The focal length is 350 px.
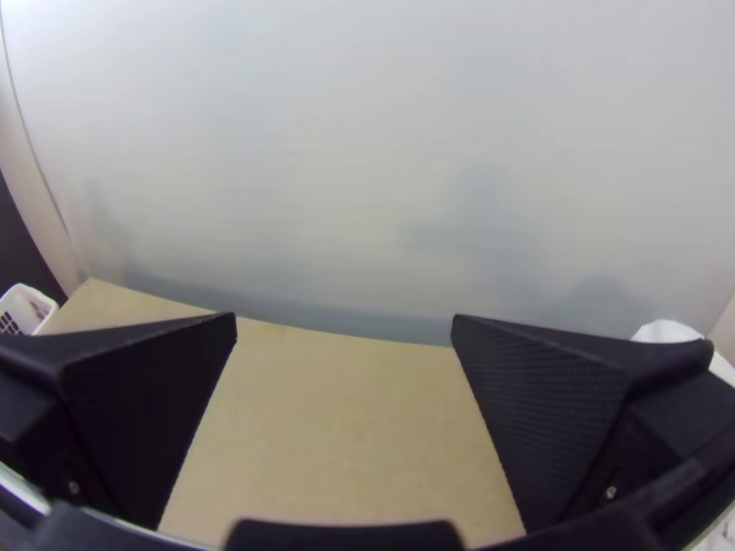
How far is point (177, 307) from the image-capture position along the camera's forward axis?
610mm

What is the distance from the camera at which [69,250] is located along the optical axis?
950mm

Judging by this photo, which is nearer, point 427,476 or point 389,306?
point 427,476

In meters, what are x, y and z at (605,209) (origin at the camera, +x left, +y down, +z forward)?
(-0.355, -0.085, 0.425)

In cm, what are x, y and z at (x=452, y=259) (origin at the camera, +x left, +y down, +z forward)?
(-13.6, -2.4, 55.1)

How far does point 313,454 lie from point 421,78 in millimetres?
487

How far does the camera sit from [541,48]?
0.317 m

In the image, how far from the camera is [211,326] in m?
0.091

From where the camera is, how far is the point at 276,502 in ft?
1.121

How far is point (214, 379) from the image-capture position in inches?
3.61

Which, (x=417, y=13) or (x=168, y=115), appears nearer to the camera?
(x=417, y=13)

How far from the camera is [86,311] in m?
0.608

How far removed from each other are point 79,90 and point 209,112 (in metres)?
0.416

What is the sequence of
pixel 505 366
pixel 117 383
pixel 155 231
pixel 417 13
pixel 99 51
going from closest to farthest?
pixel 117 383, pixel 505 366, pixel 417 13, pixel 99 51, pixel 155 231

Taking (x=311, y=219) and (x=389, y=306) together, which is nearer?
(x=311, y=219)

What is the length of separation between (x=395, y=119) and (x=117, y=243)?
2.701 feet

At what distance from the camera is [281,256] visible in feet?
2.106

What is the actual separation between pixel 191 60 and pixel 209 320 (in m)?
0.534

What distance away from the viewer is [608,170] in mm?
388

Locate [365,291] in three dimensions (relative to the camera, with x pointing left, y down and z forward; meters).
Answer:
(0.003, 0.029, 0.642)

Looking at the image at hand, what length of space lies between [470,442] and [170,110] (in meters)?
0.686

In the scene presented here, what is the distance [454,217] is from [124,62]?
0.657m

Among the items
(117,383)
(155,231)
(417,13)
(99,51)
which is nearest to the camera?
(117,383)
